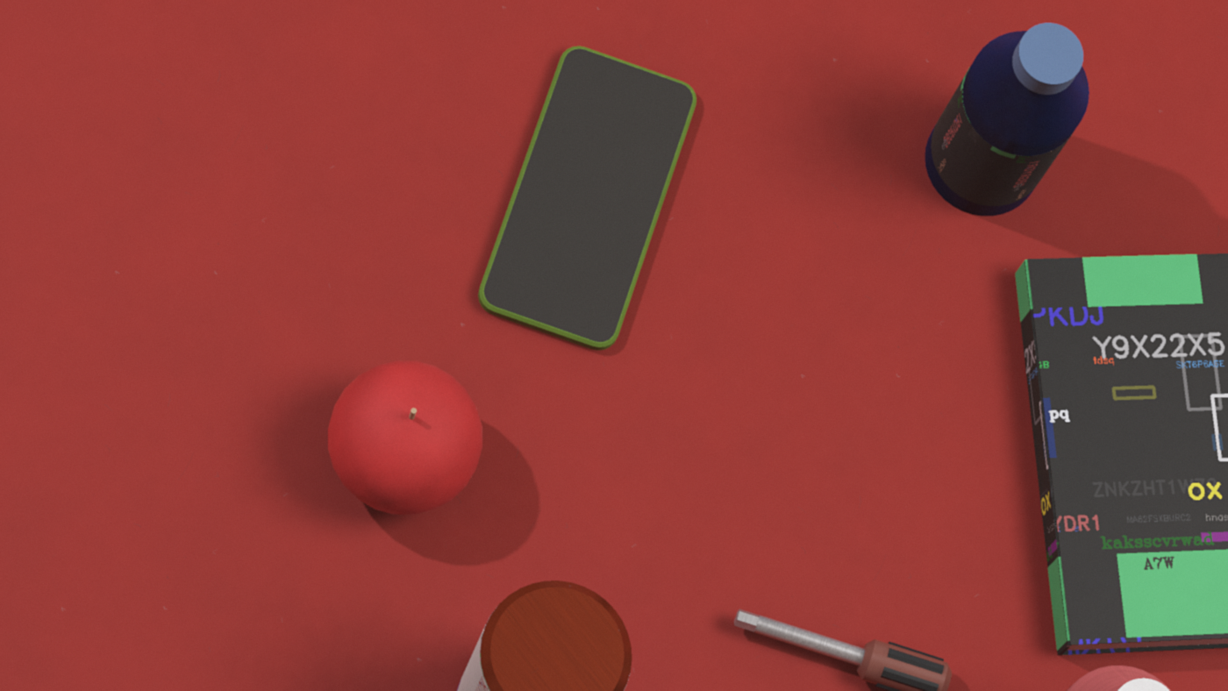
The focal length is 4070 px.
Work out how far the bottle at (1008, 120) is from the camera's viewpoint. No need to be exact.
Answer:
187cm
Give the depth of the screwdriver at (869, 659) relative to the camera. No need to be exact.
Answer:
187cm
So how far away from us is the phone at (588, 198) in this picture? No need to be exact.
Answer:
194cm
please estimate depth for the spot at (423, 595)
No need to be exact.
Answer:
187cm
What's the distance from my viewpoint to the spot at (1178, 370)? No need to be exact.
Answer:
194cm
